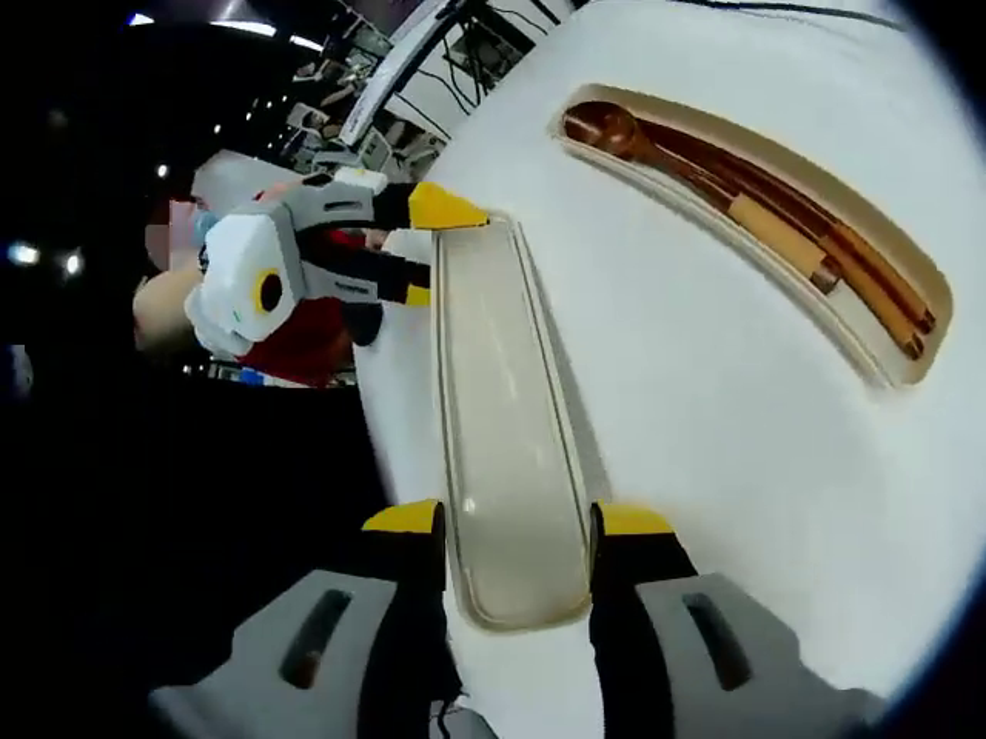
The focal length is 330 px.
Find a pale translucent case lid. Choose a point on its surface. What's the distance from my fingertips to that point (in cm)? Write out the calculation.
Where the fingertips would meet: at (537, 492), depth ~ 12.8 cm
Pale translucent case lid: at (515, 488), depth ~ 12.0 cm
Forward = object depth - fingertip depth = 12.0 - 12.8 = -0.8 cm
Right of the fingertips ~ -0.9 cm
Down from the fingertips ~ -0.5 cm
Distance = sqrt(forward**2 + right**2 + down**2) = sqrt((-0.8)**2 + (-0.9)**2 + (-0.5)**2) = 1.3 cm
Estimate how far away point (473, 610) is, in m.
0.094
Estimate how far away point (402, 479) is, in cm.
26.6
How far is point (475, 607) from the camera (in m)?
0.096
